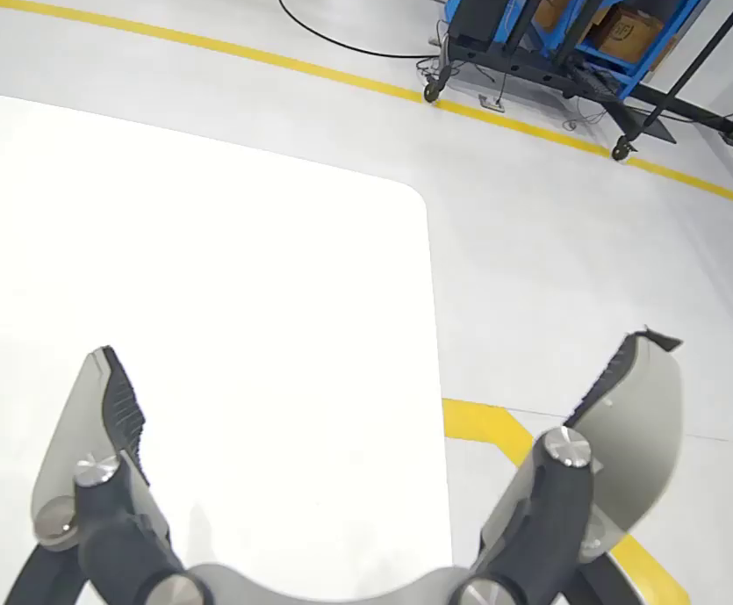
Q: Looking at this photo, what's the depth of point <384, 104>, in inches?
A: approximately 70.9 inches
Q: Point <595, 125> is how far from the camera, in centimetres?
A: approximately 226.6 centimetres
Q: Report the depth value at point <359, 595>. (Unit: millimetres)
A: approximately 239 millimetres
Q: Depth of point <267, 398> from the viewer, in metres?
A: approximately 0.288 metres
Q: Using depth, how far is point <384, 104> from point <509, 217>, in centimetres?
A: approximately 71.9 centimetres
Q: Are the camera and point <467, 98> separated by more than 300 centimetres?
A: no
